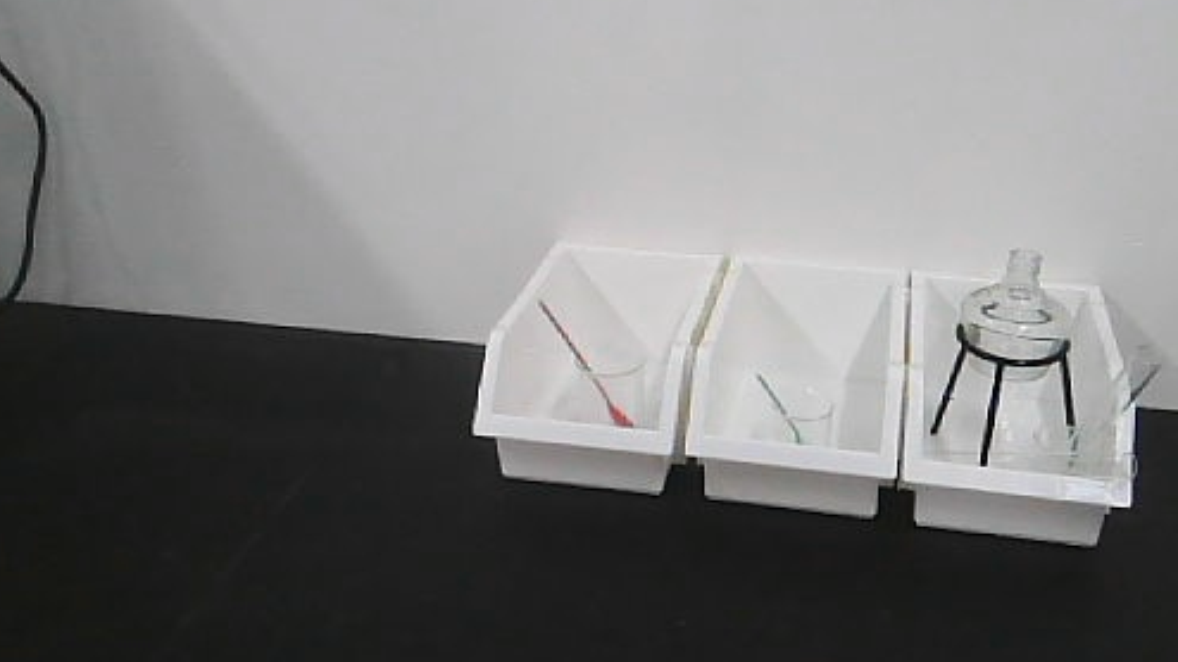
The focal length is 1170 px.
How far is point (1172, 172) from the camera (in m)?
0.947
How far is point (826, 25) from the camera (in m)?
0.943
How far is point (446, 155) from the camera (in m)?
1.053
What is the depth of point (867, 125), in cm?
96.7
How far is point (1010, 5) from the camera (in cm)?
91.3
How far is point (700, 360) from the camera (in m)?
0.885
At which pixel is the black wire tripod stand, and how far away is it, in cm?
(988, 422), 98.3 cm
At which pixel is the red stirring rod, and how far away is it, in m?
(619, 417), 0.992 m
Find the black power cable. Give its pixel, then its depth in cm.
(36, 179), 113.8 cm
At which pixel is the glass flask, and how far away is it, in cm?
(1019, 322), 84.7 cm
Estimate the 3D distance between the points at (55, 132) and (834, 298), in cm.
75.6
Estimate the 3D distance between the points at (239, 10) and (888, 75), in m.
0.575
